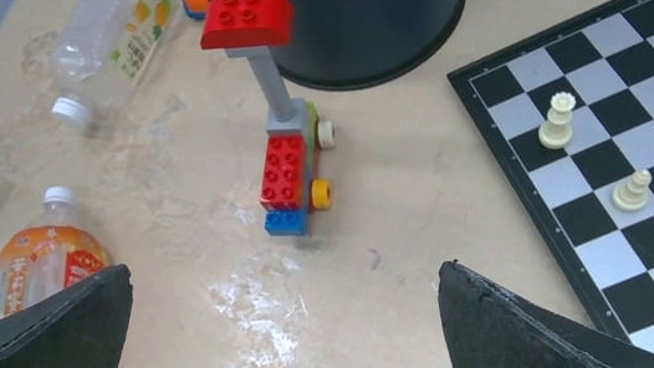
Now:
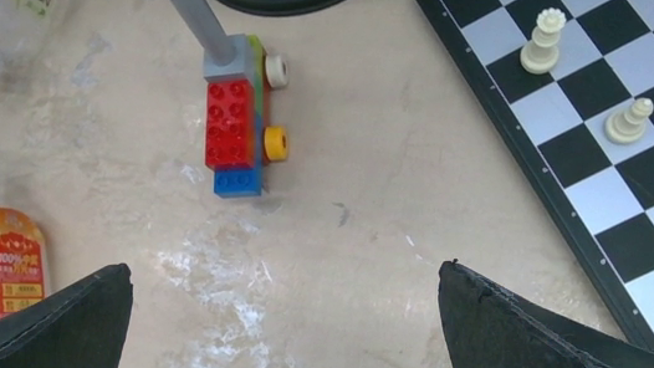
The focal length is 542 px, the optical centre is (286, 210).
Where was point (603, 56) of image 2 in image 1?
[611, 137]
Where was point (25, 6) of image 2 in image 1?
[120, 68]
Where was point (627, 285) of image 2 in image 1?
[631, 335]
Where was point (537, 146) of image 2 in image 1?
[552, 209]
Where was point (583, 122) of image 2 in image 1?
[593, 191]
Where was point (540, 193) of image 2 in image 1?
[552, 249]
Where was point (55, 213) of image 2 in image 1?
[120, 241]
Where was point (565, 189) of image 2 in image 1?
[575, 247]
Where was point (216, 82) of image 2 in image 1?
[276, 135]
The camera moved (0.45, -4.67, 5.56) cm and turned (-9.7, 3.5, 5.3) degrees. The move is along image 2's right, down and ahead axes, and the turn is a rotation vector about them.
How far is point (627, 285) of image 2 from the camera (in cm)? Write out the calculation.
Same point in image 1: (631, 335)
Lens distortion: small
With the camera's turn undone = (631, 335) rotated by (9.7, -3.5, -5.3) degrees = (586, 210)
Disparity in y = 210 - 285 = -75 px
Pixels from centre = 210 - 210 = 0 px
Depth = (focal length * move down - pixels from centre * move ahead) / disparity = (542 * (-4.67) - 0 * 5.56) / (-75) = (-2531.14 - 0) / (-75) = -2531.14 / (-75) = 33.7 cm
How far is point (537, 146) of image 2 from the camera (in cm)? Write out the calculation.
Same point in image 1: (552, 209)
Lens distortion: small
With the camera's turn undone = (552, 209) rotated by (9.7, -3.5, -5.3) degrees = (511, 95)
Disparity in y = 95 - 146 = -51 px
Pixels from centre = 95 - 210 = -115 px
Depth = (focal length * move down - pixels from centre * move ahead) / disparity = (542 * (-4.67) - (-115) * 5.56) / (-51) = (-2531.14 - (-639.4)) / (-51) = -1891.74 / (-51) = 37.1 cm
